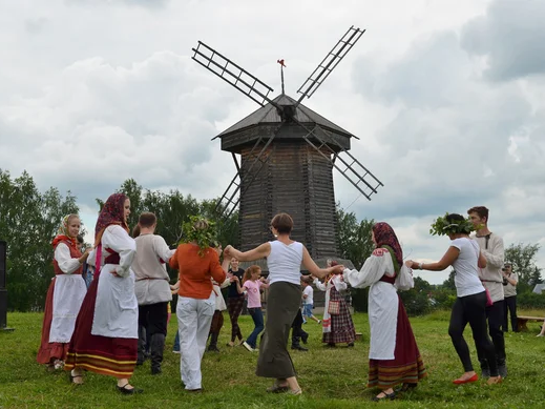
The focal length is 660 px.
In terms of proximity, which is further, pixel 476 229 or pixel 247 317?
pixel 247 317

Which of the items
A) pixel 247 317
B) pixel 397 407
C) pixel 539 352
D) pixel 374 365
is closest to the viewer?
pixel 397 407

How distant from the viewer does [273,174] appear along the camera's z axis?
28.5m

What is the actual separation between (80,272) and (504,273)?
1058cm

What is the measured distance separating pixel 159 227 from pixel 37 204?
9.24 meters

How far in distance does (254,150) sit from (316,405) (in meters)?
23.5

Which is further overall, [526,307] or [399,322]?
[526,307]

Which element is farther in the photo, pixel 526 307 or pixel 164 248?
pixel 526 307

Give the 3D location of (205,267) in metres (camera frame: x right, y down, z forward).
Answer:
(-0.75, 0.70, 7.35)

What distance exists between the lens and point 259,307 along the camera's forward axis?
1248 cm

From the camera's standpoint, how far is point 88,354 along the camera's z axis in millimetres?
7127

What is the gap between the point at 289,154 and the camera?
94.5ft

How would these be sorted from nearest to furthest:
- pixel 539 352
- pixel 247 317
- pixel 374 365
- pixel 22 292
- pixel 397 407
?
pixel 397 407, pixel 374 365, pixel 539 352, pixel 247 317, pixel 22 292

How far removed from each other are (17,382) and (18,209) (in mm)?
39117

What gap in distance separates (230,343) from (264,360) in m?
5.66

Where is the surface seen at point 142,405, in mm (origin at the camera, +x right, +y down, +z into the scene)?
(-1249, 1924, 6360)

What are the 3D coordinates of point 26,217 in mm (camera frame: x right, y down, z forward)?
(-16377, 839, 44339)

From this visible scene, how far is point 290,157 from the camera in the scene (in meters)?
28.8

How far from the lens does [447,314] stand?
2638cm

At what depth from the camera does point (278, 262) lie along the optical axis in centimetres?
705

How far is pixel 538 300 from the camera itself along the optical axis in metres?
55.5

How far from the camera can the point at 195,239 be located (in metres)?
7.39

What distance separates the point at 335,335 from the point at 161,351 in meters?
4.95
